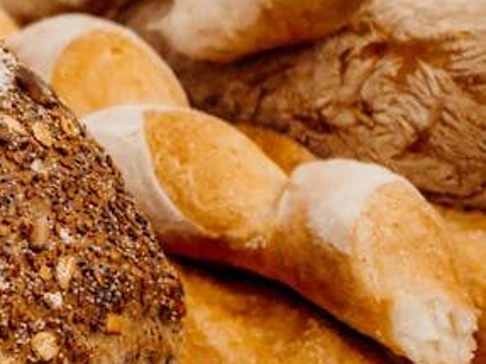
the baguette located at (300, 226) depth estimate	82.0 cm.
